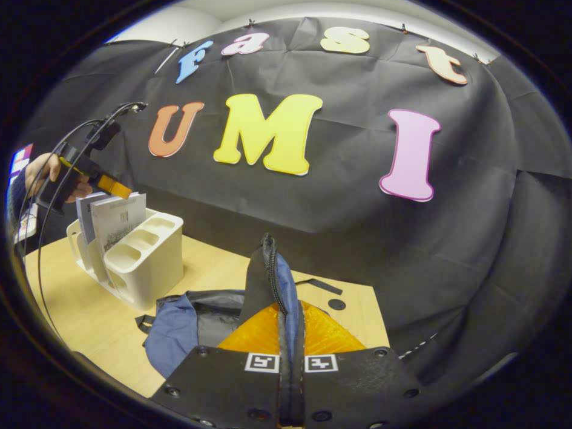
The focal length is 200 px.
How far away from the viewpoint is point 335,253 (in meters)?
0.606

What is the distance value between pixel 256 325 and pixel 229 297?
1.066 feet

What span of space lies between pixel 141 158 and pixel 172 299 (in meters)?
0.892

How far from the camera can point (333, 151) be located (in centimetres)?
54.0

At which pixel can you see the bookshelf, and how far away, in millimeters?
(147, 262), 331 millimeters

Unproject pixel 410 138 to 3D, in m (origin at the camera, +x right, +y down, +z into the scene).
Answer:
(0.338, -0.247, 0.434)

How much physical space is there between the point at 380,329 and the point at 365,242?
0.980 ft

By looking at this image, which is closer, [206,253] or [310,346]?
[310,346]

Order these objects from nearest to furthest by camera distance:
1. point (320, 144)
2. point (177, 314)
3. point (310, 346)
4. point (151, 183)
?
1. point (310, 346)
2. point (177, 314)
3. point (320, 144)
4. point (151, 183)

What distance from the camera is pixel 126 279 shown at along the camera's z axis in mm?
271

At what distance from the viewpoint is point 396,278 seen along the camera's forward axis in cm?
55.5

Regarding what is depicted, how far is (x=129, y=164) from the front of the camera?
86.5 cm

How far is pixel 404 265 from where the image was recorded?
0.535 m

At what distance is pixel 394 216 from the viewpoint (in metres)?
0.506

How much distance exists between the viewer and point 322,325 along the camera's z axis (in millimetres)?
97

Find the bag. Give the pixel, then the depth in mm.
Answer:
(178, 328), 283 mm

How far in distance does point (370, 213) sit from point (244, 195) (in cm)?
40.2

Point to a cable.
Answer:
(62, 141)

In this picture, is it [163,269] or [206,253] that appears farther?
[206,253]

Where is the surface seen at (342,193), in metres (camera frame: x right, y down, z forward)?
(0.160, -0.071, 0.546)
